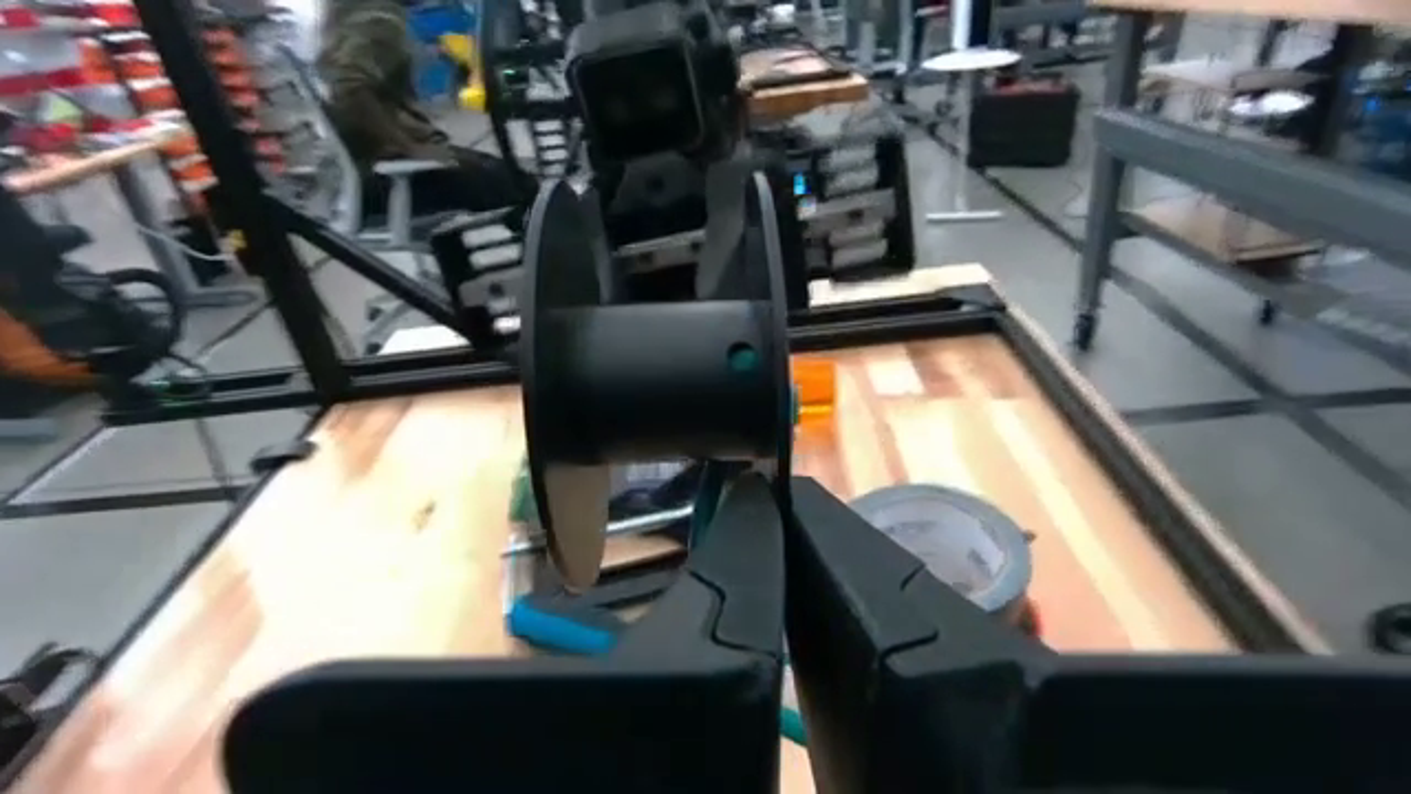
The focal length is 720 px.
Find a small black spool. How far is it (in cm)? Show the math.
Position in the image: (653, 378)
Endpoints: (524, 386), (787, 364)
Size in pixels = √((787 - 524)² + (386 - 364)²) = 264 px
True size ≈ 4.0 cm
Distance = focal length · true size / size in pixels = 720 · 4.0 / 264 = 10.9 cm
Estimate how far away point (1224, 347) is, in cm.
224.9
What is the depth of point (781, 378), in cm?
11.0
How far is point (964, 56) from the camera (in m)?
3.070
